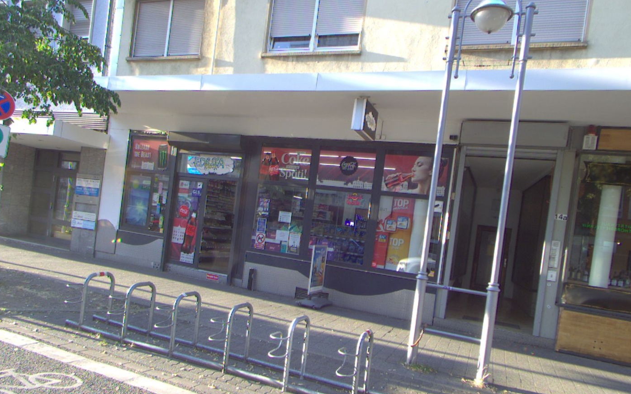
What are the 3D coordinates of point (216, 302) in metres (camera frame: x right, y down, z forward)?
(-1.78, 1.82, 7.86)

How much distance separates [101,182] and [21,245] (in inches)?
131

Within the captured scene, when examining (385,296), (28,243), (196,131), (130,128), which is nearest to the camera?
(385,296)

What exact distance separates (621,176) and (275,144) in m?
6.32

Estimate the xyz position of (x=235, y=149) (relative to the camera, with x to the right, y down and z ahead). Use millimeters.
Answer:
(-1740, -975, 9802)

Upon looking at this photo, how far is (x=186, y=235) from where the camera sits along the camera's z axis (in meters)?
10.5

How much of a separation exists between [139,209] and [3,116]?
5296mm

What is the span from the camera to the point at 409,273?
8493mm

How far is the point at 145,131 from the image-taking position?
11277 millimetres

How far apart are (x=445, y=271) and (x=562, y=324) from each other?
6.90 feet

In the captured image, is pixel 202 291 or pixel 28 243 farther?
pixel 28 243

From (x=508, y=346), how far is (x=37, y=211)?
45.9 ft

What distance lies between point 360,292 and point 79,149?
8.97m

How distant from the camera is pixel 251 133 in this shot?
1007cm

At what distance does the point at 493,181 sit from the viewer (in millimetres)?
11866

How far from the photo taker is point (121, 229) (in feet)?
36.8

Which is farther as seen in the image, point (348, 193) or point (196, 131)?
point (196, 131)

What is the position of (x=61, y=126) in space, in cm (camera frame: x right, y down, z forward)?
(-582, -154, 1034)

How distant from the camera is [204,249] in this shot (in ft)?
41.7

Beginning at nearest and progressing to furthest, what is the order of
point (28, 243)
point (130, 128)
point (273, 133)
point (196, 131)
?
1. point (273, 133)
2. point (196, 131)
3. point (130, 128)
4. point (28, 243)

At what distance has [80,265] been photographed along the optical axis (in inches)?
402

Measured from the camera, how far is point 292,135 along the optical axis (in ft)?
31.8

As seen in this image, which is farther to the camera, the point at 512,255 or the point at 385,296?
the point at 512,255
